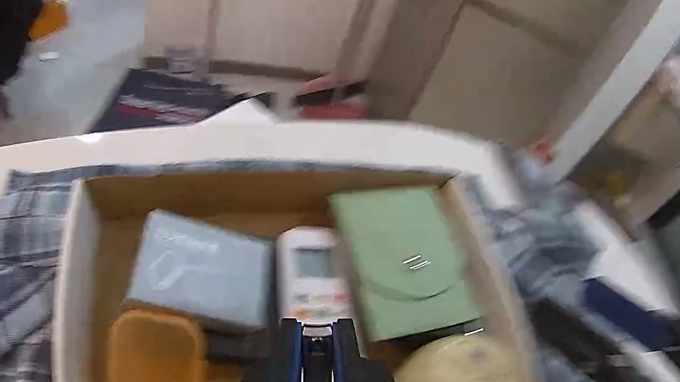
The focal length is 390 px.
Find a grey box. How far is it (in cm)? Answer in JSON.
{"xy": [198, 270], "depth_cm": 17.4}
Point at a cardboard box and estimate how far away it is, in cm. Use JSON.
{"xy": [265, 204], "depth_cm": 23.6}
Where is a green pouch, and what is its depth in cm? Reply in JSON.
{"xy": [409, 263], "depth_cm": 21.6}
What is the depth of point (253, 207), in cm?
23.5
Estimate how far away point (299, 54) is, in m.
1.456
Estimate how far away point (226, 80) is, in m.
1.443
